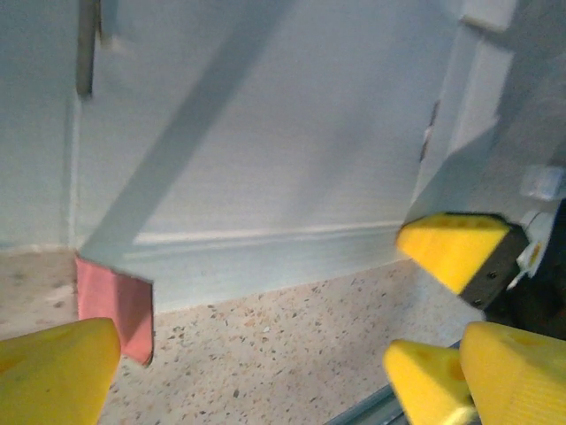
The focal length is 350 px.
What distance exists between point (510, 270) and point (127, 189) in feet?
0.747

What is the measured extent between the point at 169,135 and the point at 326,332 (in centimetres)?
15.3

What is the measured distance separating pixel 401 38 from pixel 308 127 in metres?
0.076

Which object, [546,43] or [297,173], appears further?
[546,43]

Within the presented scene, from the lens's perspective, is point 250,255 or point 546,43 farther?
point 546,43

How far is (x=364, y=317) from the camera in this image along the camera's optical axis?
9.34 inches

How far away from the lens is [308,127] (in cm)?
15.1

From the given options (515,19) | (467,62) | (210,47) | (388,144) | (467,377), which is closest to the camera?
(467,377)

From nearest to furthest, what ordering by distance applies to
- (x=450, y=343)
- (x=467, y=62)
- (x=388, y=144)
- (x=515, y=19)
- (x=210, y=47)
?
(x=210, y=47) < (x=388, y=144) < (x=467, y=62) < (x=515, y=19) < (x=450, y=343)

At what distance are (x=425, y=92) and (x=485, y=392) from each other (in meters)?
0.171

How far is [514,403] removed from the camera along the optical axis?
7.2 centimetres

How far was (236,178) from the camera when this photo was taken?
13.5 cm

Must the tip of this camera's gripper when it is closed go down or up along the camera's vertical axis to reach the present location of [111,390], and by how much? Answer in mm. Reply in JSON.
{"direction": "down", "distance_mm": 32}

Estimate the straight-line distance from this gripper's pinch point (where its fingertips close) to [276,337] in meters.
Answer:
0.094

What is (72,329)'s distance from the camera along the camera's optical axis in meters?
0.081

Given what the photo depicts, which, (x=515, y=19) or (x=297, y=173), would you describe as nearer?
(x=297, y=173)

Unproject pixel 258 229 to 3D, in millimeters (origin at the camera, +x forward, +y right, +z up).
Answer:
(151, -11, -8)

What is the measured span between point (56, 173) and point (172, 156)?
34 millimetres

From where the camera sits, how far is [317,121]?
154 mm

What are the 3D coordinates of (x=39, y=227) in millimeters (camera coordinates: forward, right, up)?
(97, -69, -4)

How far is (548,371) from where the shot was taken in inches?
2.50

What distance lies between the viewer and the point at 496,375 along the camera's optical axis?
0.078m

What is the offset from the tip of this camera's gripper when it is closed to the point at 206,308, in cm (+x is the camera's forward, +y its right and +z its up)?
(5.2, -3.4, -0.6)

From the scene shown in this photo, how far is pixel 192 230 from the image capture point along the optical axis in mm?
130

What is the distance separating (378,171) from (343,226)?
3.8cm

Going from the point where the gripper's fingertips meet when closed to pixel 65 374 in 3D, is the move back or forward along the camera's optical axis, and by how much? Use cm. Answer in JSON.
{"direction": "back", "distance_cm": 2.0}

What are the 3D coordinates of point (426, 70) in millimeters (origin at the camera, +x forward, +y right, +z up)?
(197, 83, 82)
